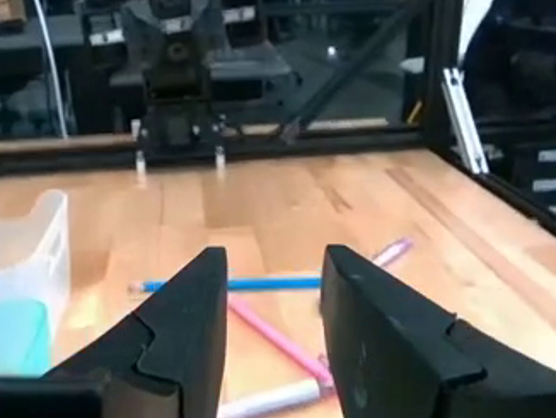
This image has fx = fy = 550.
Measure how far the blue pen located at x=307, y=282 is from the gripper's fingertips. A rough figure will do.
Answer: 35 centimeters
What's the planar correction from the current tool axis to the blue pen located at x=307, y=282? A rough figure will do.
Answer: right by 5 centimeters; down by 18 centimeters
